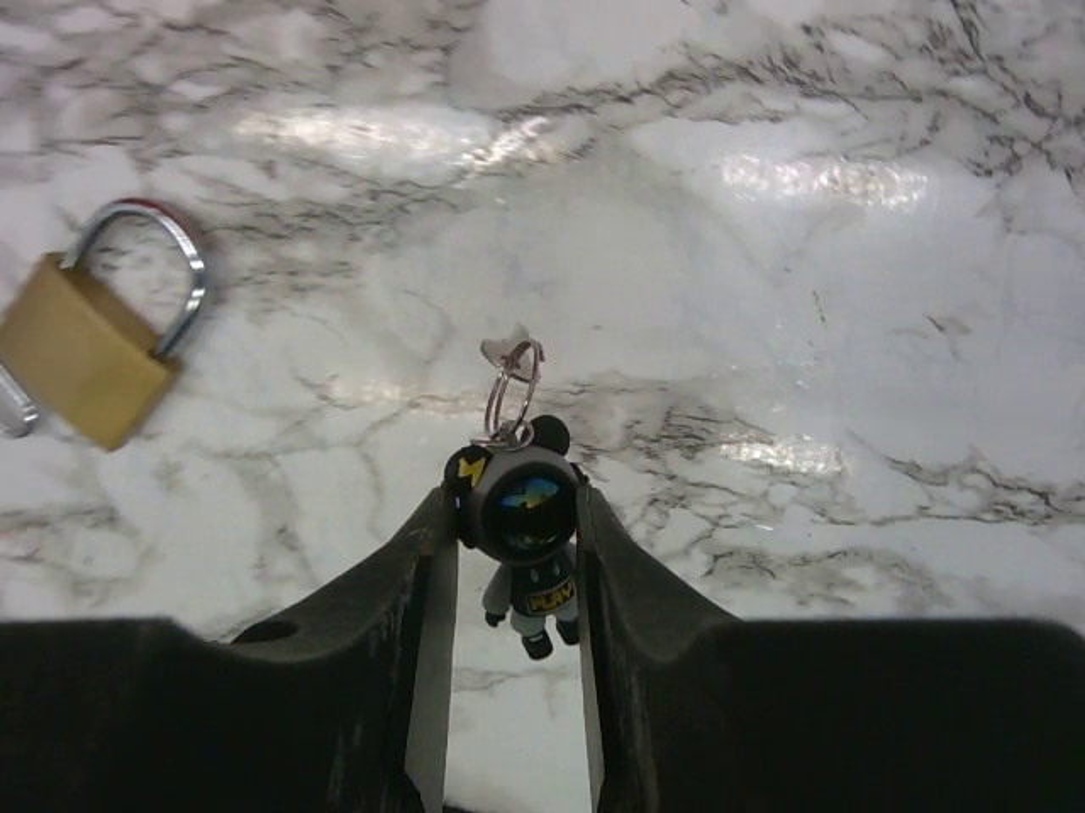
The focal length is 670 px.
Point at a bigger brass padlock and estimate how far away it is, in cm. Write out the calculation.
Location: (80, 351)
Edge pixels: (27, 282), (175, 377)
Size in the image = sqrt((175 - 27)^2 + (377 - 282)^2) = 176 px
Real size: about 6.7 cm
Depth = focal length * real size / size in the image = 670 * 6.7 / 176 = 25.5 cm
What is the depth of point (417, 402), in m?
0.258
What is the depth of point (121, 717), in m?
0.033
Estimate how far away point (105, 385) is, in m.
0.262
